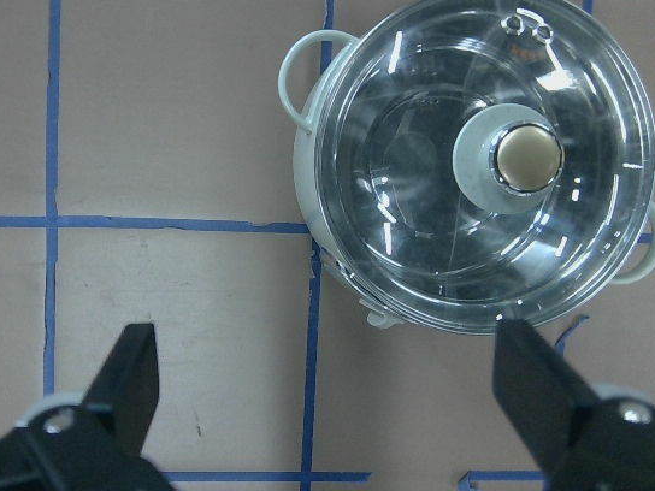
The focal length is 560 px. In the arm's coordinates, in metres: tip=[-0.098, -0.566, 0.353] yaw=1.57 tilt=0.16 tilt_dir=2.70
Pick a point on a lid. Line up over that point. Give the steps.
Lid: at (484, 171)
Spot straight below the gripper: (279, 219)
Gap right in the image ~ 0.117 m
Gap up in the image ~ 0.043 m
Image right, in the arm's axes = (cos(yaw), sin(yaw)) = (cos(1.57), sin(1.57)) = (0.001, 1.000)
Image up, in the arm's axes = (-sin(yaw), cos(yaw)) = (-1.000, 0.001)
Move = gap right * image right + gap up * image up = 0.117 * (0.001, 1.000) + 0.043 * (-1.000, 0.001) = (-0.043, 0.117) m
New position = tip + move = (-0.098, -0.566) + (-0.043, 0.117) = (-0.141, -0.449) m
Length of the move = sqrt((-0.043)**2 + 0.117**2) = 0.125 m
Lined up before the move (within 0.02 m)? 0.125 >= 0.02, so no
